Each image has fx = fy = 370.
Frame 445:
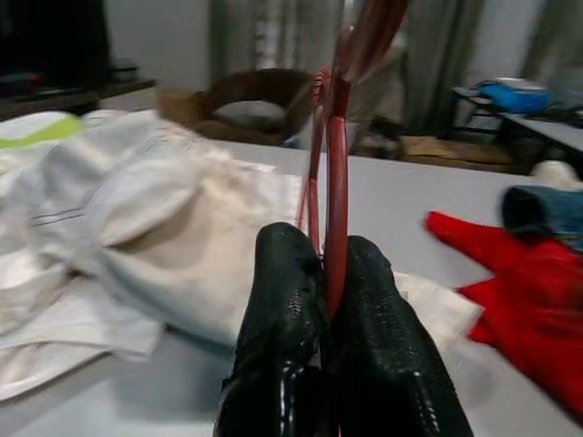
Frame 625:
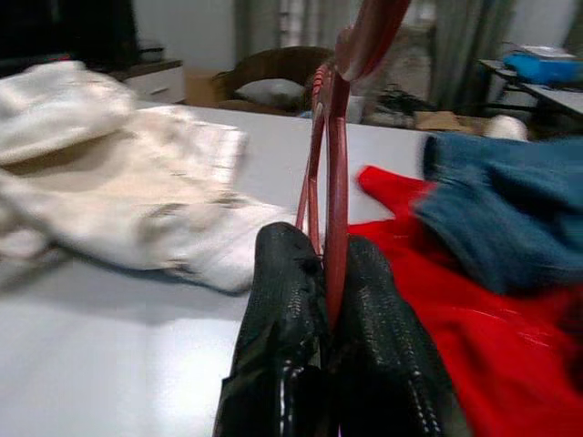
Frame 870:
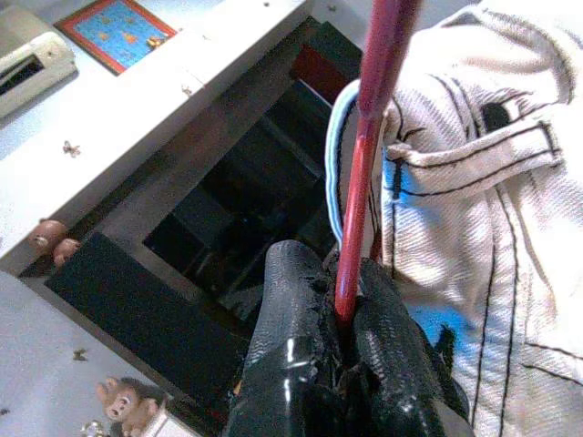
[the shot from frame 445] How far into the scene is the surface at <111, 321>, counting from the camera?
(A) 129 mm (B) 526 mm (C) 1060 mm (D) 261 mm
(D)

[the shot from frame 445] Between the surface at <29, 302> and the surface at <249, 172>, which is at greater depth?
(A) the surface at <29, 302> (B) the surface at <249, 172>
(B)

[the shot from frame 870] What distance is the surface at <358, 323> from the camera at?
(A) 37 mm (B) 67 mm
(B)

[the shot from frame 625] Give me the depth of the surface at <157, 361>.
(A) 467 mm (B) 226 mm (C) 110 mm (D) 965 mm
(B)

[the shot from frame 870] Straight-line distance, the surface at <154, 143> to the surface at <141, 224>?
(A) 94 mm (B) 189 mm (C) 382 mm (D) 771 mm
(B)

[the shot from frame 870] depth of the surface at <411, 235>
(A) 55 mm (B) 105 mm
(B)

